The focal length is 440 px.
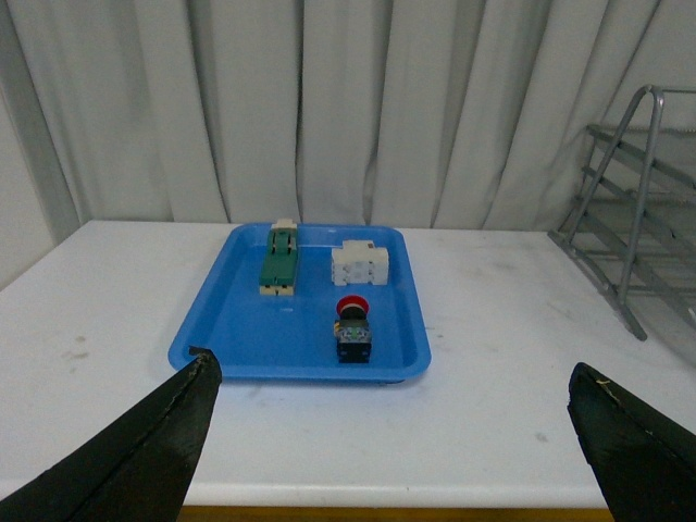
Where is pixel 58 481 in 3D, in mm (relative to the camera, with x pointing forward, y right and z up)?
(62, -42, -31)

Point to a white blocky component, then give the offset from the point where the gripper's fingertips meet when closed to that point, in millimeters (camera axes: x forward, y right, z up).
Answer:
(359,262), offset (464, 6, 28)

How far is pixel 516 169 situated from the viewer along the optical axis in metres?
0.667

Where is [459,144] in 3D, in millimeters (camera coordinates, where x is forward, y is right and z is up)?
(649, 167, 185)

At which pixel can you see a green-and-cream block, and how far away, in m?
(280,264), 0.565 m

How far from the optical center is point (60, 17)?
0.571 m

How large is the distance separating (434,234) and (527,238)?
6.19 inches

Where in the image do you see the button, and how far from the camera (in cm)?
[350, 324], 46.4 cm

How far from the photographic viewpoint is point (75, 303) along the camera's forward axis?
0.543 metres

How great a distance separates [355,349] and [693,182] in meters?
0.411

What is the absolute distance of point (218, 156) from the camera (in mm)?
674

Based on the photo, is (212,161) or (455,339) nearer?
(455,339)

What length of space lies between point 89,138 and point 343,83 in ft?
1.299

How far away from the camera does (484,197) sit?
2.331 feet

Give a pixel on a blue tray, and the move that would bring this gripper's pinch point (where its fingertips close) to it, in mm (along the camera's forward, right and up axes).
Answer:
(230,327), offset (399, -145, -48)

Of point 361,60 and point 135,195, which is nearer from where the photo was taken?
point 361,60

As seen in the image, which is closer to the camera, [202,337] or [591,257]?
[202,337]

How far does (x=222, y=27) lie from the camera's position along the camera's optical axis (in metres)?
0.570

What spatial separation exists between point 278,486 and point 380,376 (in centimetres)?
12.9

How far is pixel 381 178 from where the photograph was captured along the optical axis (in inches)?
27.07

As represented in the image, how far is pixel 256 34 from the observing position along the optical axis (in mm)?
575
